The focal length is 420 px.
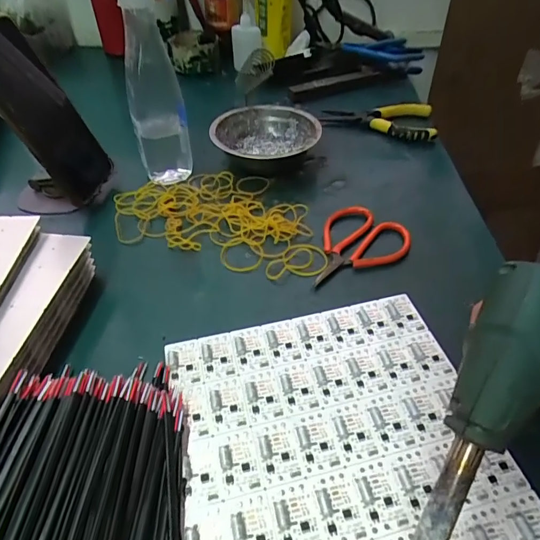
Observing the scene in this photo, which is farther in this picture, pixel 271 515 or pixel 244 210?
pixel 244 210

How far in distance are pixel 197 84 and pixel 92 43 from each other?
25.0 centimetres

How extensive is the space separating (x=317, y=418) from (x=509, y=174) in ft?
2.70

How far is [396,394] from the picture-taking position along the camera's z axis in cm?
29.5

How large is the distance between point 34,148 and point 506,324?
0.40 meters

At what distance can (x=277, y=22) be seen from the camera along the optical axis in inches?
21.20

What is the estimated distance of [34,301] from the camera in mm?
307

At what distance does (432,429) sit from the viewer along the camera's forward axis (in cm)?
27.7

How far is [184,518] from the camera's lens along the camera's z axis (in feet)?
0.80

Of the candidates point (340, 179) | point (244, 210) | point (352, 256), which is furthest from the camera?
point (340, 179)

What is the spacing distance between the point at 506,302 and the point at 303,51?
51.6cm

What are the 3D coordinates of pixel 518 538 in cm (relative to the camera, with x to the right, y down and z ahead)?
(13.7, 14.8, 23.1)

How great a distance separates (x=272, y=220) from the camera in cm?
41.9

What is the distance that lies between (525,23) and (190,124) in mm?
543

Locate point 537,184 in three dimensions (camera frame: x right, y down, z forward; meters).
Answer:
(0.524, -0.167, 0.821)

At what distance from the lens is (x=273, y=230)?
415mm

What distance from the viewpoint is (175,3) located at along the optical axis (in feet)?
2.18

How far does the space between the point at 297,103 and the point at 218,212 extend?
247 mm

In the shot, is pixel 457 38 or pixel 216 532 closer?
pixel 216 532

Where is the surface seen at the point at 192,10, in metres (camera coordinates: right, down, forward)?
(-0.124, -0.415, 0.670)

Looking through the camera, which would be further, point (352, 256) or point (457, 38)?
point (457, 38)

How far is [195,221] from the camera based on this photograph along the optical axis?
0.43 m

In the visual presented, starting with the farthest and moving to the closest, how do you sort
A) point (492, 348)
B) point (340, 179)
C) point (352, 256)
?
point (340, 179), point (352, 256), point (492, 348)
